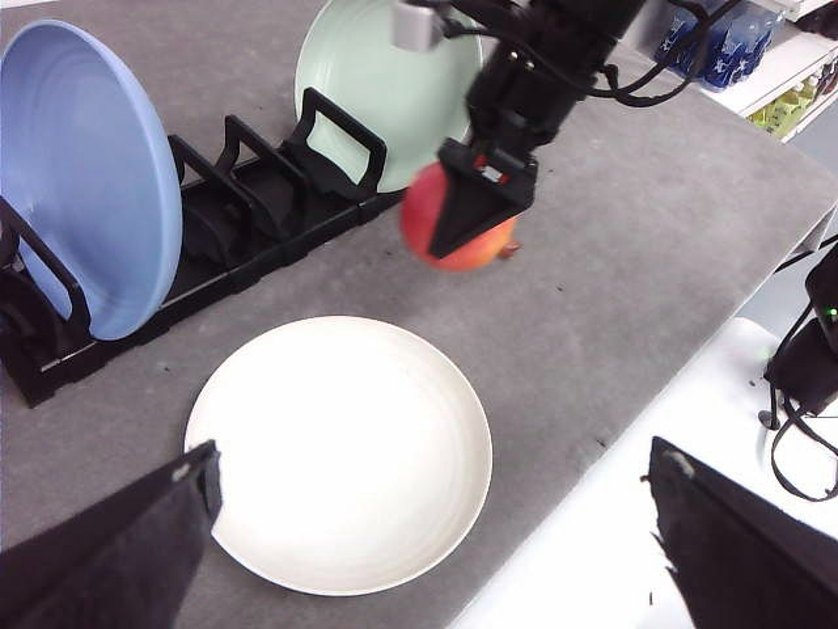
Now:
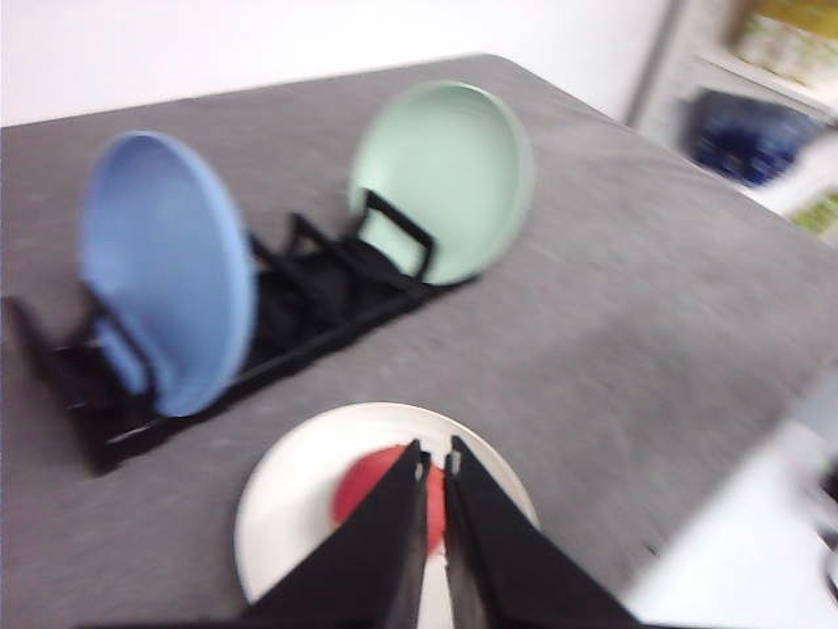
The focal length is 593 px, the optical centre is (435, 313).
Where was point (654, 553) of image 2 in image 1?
[603, 445]
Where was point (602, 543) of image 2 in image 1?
[555, 440]
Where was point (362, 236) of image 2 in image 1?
[307, 142]
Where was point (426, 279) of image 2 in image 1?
[375, 187]
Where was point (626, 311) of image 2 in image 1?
[581, 215]
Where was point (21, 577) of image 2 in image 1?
out of view
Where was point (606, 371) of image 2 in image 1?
[561, 276]
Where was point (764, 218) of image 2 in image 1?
[721, 117]
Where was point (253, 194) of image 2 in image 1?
[182, 100]
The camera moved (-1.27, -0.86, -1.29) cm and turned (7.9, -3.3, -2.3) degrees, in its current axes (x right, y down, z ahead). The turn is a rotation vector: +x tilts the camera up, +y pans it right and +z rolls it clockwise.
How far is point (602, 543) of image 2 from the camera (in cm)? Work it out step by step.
Match in image 1: (555, 440)
Lens distortion: small
Without the rotation = (555, 440) rotated by (-7.9, 3.3, 2.3) degrees = (590, 537)
Shift in x = 590 − 602 = -12 px
Pixels from centre = 590 − 435 = 155 px
Depth = (focal length × move right − pixels from centre × move ahead) ÷ shift = (593 × (-1.27) − 155 × (-1.29)) ÷ (-12) = (-753.11 − (-199.95)) ÷ (-12) = -553.16 ÷ (-12) = 46.1 cm
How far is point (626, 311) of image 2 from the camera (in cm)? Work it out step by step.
Match in image 1: (581, 215)
Lens distortion: small
Without the rotation = (581, 215) rotated by (-7.9, 3.3, 2.3) degrees = (618, 303)
Shift in x = 618 − 626 = -8 px, too small to triangulate
Depth ≈ 66.2 cm
